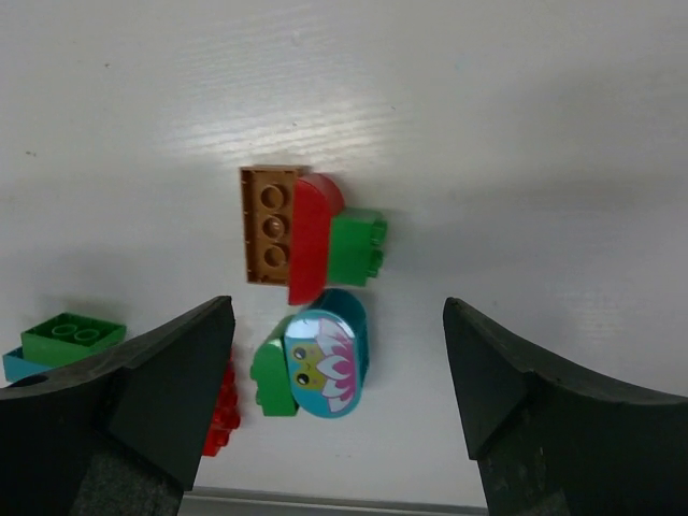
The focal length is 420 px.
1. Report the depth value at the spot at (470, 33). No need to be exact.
192 mm
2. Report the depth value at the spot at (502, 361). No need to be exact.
90 mm
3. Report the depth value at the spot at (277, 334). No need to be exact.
223 mm
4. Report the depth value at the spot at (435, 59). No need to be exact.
197 mm
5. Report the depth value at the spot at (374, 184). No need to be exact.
218 mm
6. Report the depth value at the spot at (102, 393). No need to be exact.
75 mm
